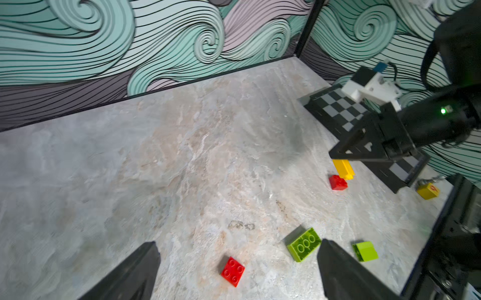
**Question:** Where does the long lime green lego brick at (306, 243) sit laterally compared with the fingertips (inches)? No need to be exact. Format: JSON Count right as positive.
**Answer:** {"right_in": 5}

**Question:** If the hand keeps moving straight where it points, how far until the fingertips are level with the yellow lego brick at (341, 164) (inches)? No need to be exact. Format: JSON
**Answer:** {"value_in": 8}

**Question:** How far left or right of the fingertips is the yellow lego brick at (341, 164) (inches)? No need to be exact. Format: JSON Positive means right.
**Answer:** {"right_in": 7}

